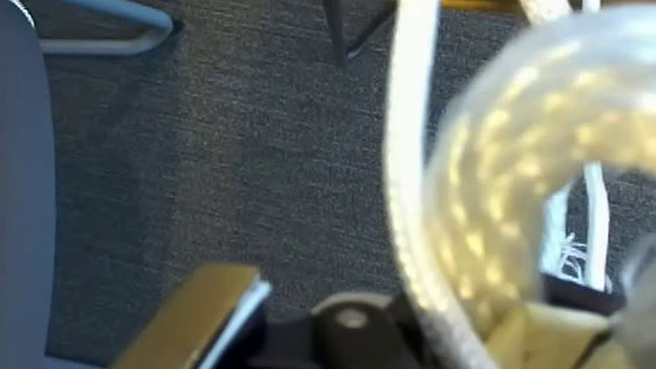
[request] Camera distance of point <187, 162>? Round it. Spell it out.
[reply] one hundred twenty-seven centimetres
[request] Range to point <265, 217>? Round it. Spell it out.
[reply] one hundred twenty-four centimetres
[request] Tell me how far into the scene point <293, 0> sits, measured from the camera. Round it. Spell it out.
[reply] one hundred twenty-two centimetres
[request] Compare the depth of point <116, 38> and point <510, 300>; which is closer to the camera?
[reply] point <510, 300>
